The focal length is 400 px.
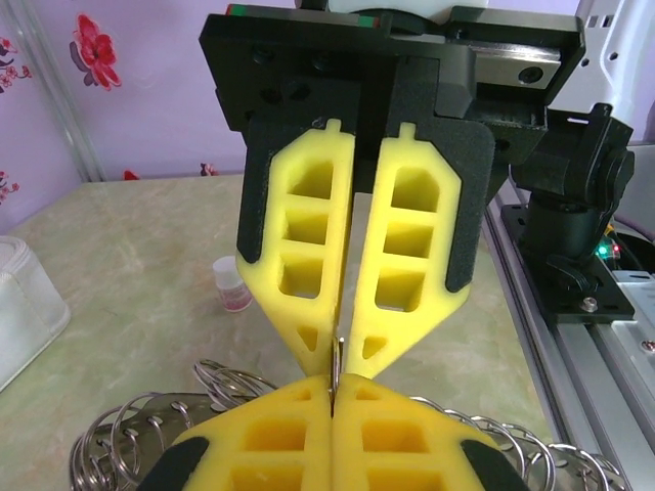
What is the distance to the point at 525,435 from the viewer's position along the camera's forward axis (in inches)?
10.03

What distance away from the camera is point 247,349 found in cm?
35.7

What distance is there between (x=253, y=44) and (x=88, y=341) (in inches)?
15.27

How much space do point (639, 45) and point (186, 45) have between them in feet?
2.050

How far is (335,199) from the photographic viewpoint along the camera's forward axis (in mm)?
96

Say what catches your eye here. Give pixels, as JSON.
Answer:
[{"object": "keyring", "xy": [334, 356]}]

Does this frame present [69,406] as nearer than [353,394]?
No

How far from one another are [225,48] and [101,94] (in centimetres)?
77.5

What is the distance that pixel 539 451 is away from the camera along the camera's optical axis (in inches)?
9.38

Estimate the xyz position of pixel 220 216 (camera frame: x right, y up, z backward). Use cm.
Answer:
(-15.6, 4.2, -58.8)

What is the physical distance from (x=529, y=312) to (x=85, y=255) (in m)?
0.539

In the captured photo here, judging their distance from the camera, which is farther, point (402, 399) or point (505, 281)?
point (505, 281)

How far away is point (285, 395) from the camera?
0.260ft

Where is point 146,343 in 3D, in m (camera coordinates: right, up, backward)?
(-0.171, -0.093, -0.379)

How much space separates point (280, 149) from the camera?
3.90 inches

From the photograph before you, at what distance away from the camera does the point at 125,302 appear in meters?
0.437

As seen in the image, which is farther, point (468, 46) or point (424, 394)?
point (424, 394)

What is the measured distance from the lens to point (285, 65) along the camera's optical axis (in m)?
0.106
